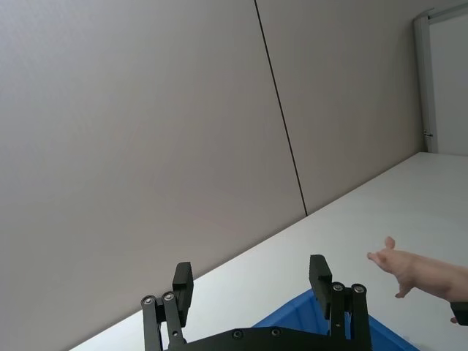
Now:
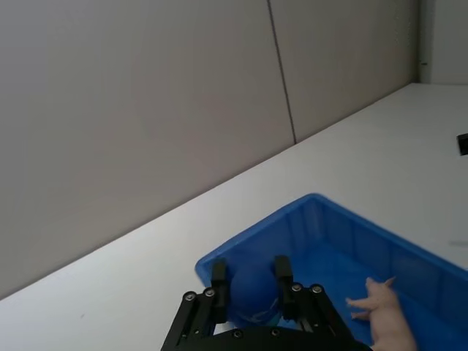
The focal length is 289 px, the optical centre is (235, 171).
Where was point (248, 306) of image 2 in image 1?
out of view
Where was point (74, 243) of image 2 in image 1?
[86, 323]
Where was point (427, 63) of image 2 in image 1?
[432, 135]
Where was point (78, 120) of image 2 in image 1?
[99, 203]
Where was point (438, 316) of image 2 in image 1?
out of view
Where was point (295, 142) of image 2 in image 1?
[306, 214]
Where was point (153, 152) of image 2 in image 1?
[167, 230]
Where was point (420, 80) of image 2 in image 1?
[427, 149]
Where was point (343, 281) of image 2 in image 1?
out of view
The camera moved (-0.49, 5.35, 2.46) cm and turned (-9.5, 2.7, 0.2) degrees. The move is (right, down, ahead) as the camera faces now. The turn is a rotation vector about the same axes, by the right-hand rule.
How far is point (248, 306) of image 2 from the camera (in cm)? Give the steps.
Match in image 1: out of view, so can't triangulate
Depth ≈ 15.7 cm
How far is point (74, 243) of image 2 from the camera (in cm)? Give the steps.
Match in image 1: (86, 323)
Lens distortion: small
With the camera's turn undone = (86, 323) rotated by (9.5, -2.7, -0.2) degrees = (80, 270)
Disparity in y = 270 − 243 = 27 px
Pixels from centre = 270 − 171 = 99 px
Depth = (focal length × move down − pixels from centre × move ahead) / disparity = (289 × 5.35 − 99 × 2.46) / 27 = (1546.15 − 243.54) / 27 = 1302.61 / 27 = 48.2 cm
